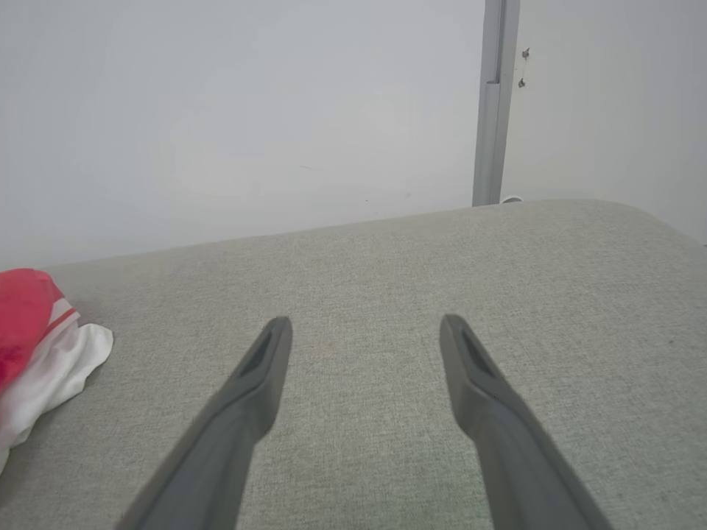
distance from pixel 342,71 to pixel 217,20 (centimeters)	15.7
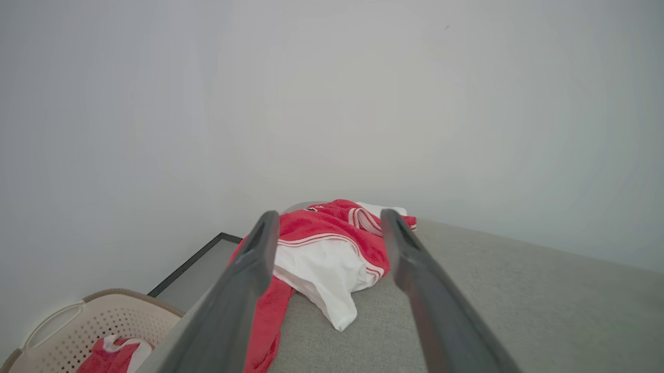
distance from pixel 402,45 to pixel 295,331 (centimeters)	53.1
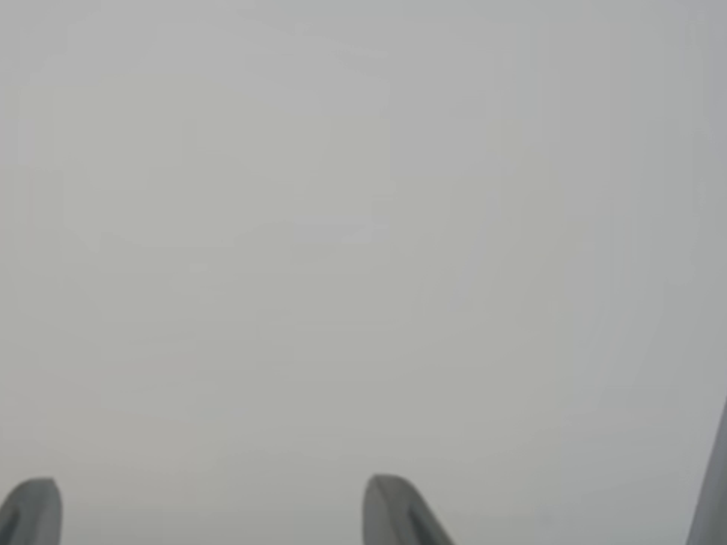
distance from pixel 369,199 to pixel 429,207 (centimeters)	3.9
